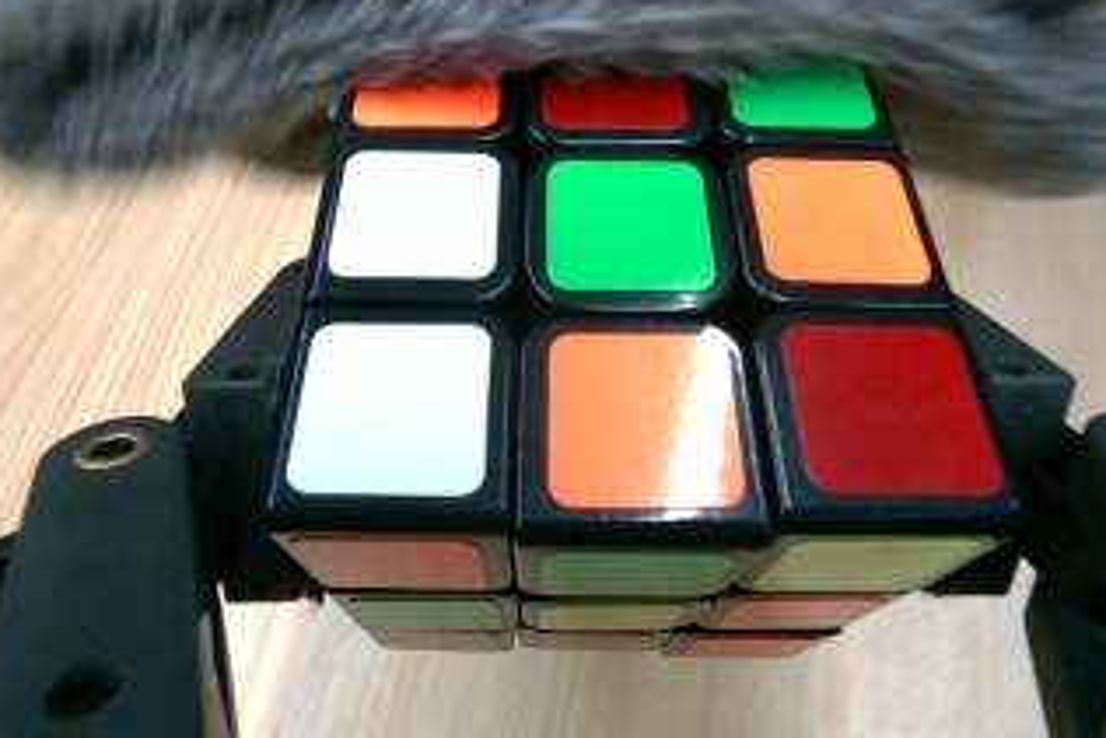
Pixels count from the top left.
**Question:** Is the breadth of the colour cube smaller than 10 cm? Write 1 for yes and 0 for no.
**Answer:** 1

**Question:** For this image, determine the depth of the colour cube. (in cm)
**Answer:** 7

